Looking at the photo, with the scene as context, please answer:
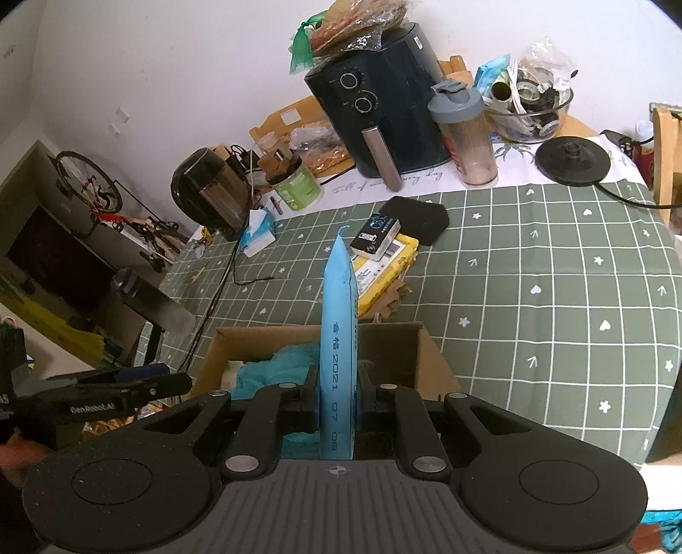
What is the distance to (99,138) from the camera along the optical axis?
4.856ft

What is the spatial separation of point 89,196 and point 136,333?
1.480 m

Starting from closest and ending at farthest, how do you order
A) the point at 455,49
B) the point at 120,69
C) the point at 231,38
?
the point at 455,49
the point at 231,38
the point at 120,69

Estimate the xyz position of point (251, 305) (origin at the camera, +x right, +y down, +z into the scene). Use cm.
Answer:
(-17.8, 1.9, 65.8)

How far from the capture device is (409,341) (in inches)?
9.82

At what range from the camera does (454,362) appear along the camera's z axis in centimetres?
37.5

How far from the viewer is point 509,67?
0.392 metres

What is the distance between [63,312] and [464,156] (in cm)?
497.6

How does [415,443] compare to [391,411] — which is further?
[391,411]

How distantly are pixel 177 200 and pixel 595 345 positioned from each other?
0.876 metres

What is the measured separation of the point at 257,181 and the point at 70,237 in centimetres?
415.4

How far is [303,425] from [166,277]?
1.141 m

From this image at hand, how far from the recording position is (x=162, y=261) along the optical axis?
2.311m

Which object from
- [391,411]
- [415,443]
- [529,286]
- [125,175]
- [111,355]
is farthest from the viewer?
[111,355]

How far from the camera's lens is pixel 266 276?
2.267 feet

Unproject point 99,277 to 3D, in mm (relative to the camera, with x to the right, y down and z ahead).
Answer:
(-3371, -275, 3631)

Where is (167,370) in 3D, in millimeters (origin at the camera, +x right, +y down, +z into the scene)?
(-181, 80, 304)

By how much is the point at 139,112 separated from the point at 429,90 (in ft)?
4.874

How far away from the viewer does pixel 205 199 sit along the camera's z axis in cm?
77.0

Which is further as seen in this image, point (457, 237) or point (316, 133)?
point (316, 133)

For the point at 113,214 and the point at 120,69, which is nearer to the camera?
the point at 120,69

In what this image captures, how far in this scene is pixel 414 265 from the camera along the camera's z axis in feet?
1.625

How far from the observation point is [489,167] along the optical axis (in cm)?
47.1
